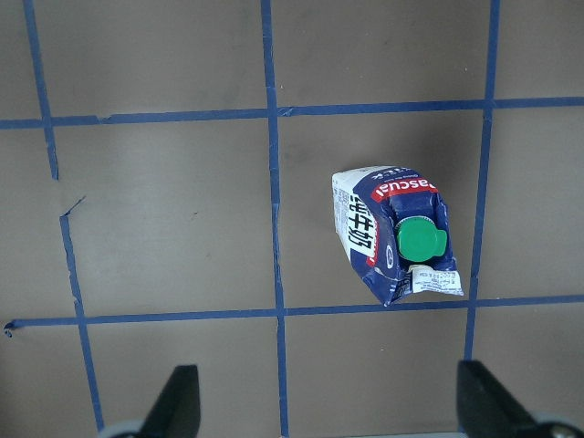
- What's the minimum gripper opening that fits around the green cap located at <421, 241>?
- My estimate is 3.5 cm.
